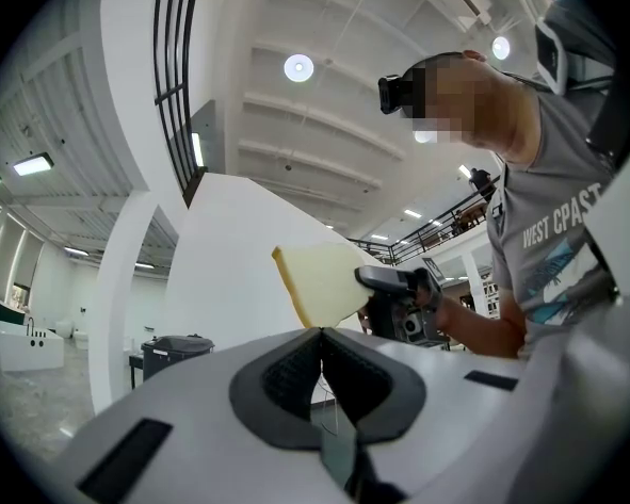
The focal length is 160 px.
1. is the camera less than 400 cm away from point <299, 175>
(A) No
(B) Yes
A
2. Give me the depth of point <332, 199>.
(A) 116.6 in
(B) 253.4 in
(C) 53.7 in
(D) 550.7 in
B
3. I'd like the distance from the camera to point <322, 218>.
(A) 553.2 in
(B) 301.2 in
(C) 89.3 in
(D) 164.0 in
B
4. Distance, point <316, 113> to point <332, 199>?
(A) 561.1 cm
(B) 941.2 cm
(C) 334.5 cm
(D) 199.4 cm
C
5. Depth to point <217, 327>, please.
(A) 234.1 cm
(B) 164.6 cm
B
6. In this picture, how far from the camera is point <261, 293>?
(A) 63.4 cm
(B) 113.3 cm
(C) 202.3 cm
C
